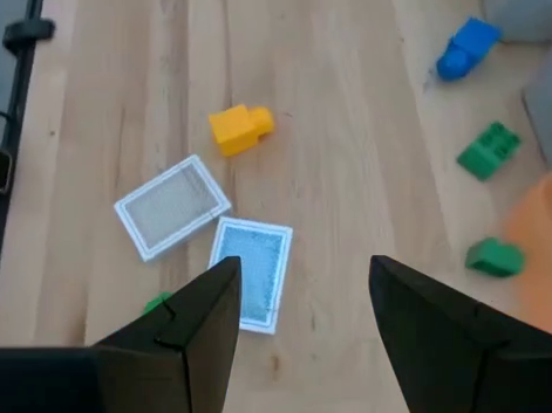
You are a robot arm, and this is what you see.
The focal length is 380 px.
- Measure longest side of the yellow block @ 240,123. Report lengths in cm. Answer in JSON.
- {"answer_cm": 5.7}
- From this photo, how wide is the yellow block @ 240,123? Report lengths in cm. Answer in JSON.
- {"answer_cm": 4.1}
- The green block @ 491,150 width? Report lengths in cm. Answer in JSON.
- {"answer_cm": 3.1}
- Please tell me the depth of the yellow block @ 240,123 as seen from the camera. Report lengths in cm. Answer in JSON.
- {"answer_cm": 35.3}
- How long is the green block @ 491,150, as best you can tell? Report lengths in cm. Answer in JSON.
- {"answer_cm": 5.0}
